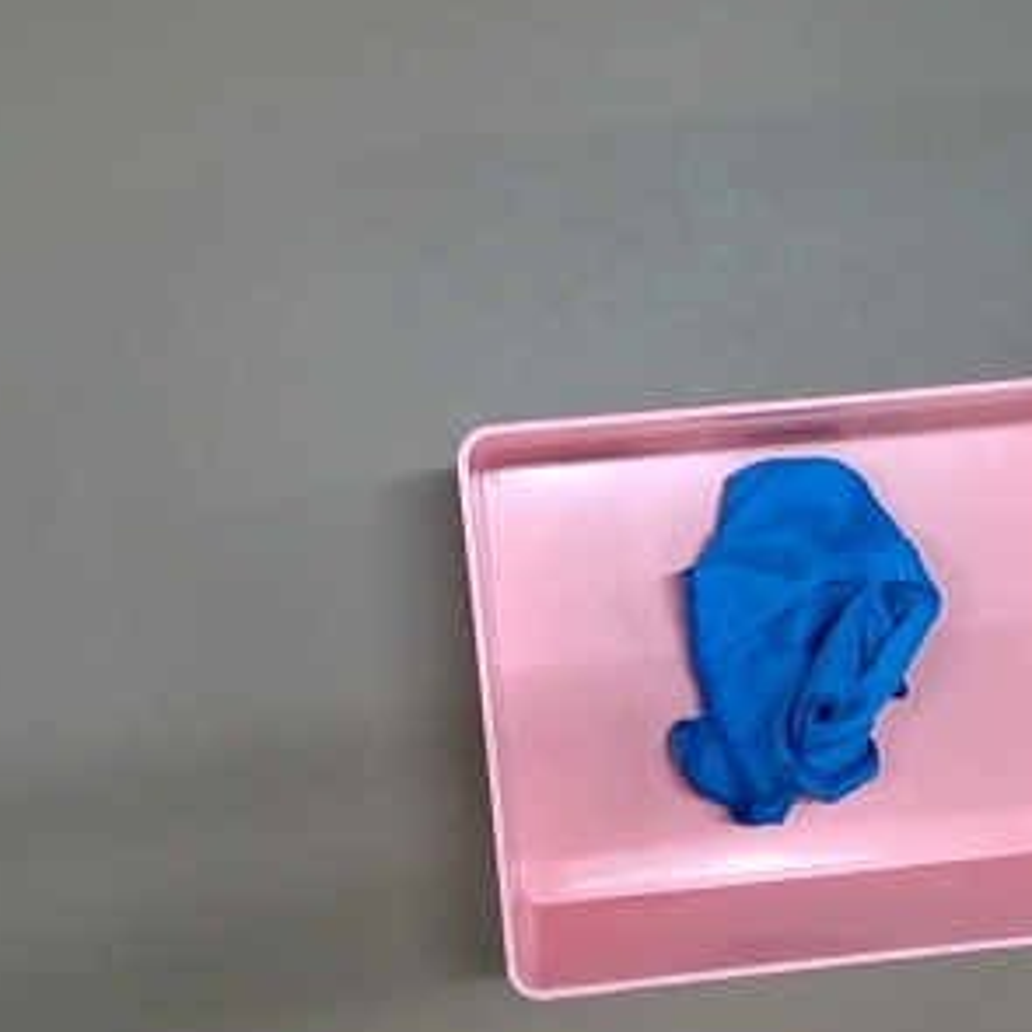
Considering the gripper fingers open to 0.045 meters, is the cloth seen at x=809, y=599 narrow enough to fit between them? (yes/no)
no

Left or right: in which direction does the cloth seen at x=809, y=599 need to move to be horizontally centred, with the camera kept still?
left

